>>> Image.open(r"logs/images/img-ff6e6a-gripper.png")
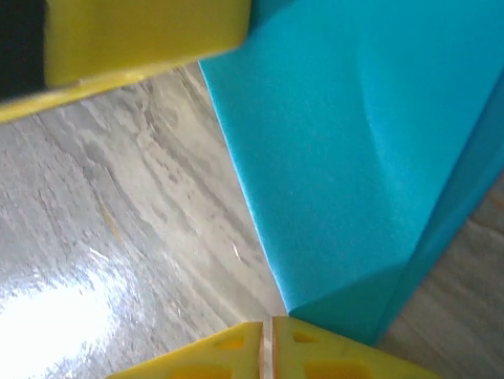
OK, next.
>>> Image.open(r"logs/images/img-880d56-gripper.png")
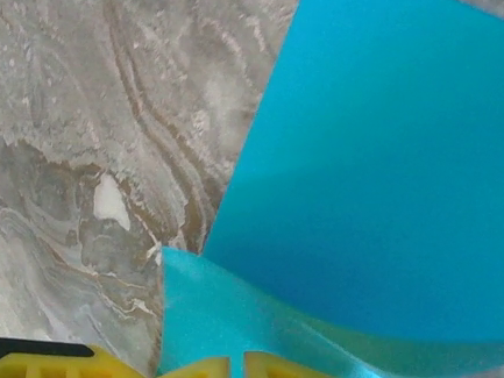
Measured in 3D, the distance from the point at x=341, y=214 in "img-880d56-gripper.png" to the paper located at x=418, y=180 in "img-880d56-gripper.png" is 1.8 cm.
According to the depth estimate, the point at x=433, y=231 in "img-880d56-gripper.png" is 8.6 cm from the camera.
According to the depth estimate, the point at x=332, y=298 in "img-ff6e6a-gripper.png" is 8.4 cm from the camera.
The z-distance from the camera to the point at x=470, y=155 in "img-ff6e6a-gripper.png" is 6.3 cm.
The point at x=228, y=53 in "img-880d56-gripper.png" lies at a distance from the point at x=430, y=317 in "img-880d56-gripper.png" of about 7.5 cm.
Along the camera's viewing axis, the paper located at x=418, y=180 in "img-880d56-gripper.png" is 8.6 cm out.
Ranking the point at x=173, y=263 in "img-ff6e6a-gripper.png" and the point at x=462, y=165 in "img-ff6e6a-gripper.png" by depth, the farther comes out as the point at x=173, y=263 in "img-ff6e6a-gripper.png".
